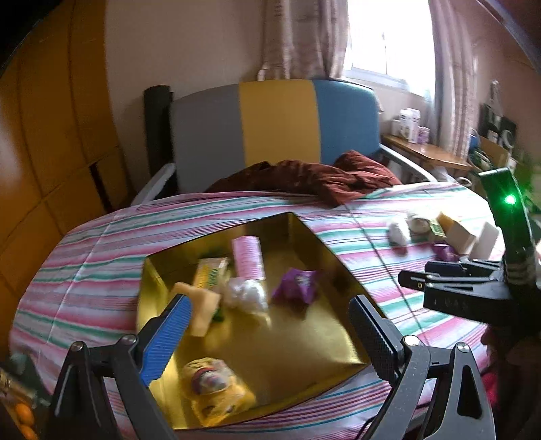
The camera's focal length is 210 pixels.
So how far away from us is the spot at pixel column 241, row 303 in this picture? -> 0.257 meters
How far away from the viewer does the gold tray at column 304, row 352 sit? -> 0.226 meters
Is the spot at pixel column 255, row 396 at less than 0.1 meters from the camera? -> No
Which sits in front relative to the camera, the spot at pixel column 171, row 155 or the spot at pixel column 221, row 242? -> The spot at pixel column 221, row 242
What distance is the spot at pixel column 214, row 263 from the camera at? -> 0.329 meters
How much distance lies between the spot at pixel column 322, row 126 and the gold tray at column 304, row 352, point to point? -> 1.005 meters
